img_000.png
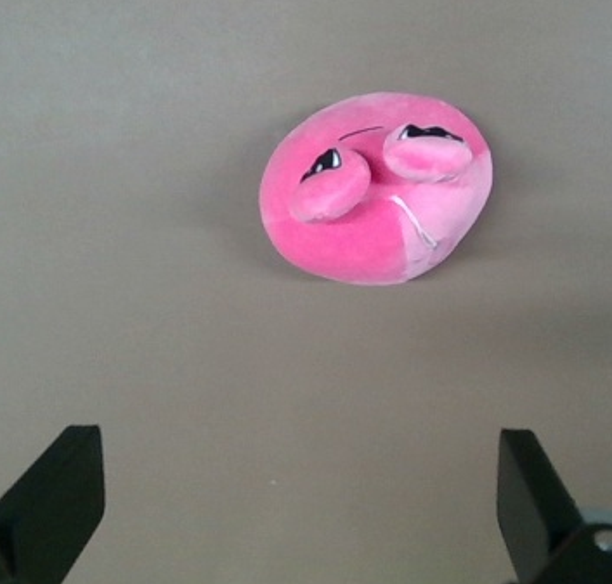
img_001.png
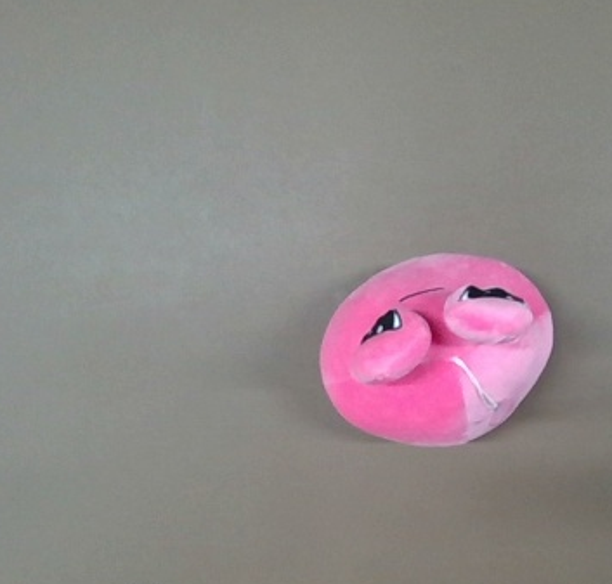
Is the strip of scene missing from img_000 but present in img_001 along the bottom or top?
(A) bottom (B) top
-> B
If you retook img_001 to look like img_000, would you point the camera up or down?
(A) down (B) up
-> A
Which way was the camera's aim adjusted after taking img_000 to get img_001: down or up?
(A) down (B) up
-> B
